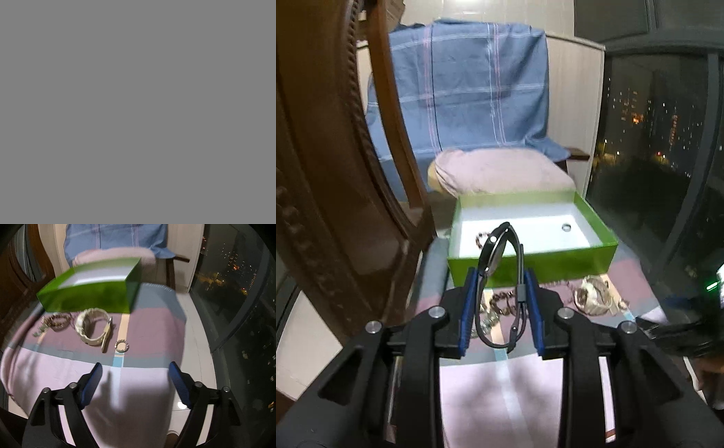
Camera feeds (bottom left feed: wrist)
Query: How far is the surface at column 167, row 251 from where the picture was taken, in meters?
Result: Around 0.616 meters
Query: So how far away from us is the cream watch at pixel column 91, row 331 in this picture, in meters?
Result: Around 0.189 meters
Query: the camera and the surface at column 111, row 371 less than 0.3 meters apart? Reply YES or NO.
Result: YES
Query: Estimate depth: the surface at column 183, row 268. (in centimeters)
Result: Around 85.1 centimeters
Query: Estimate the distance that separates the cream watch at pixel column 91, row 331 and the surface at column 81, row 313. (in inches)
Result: Around 1.6 inches
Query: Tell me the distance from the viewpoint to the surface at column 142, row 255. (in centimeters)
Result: Around 30.7 centimeters
